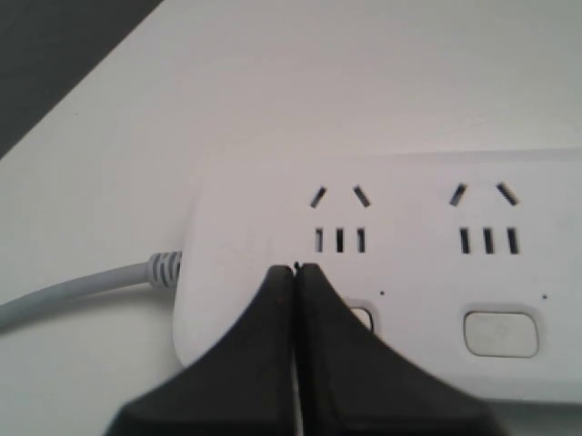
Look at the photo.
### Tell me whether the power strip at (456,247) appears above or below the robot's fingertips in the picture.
above

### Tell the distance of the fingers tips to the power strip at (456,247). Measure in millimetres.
48 mm

